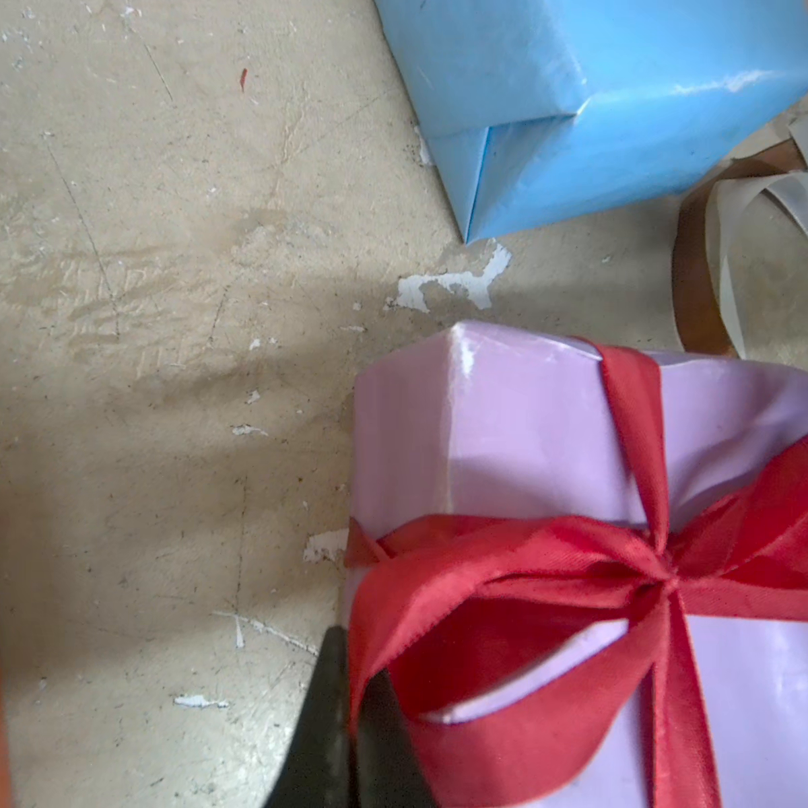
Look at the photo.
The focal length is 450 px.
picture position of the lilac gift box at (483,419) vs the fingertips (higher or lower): Higher
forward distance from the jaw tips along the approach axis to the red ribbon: 0.6 centimetres
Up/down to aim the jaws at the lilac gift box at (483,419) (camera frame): Up
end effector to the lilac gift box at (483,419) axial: 3.4 centimetres
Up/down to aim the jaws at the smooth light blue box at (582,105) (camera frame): Up
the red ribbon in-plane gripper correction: Right: 2.7 centimetres, then up: 1.1 centimetres
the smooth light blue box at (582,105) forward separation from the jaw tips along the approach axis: 10.1 centimetres
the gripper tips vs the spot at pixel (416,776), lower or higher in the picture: Higher
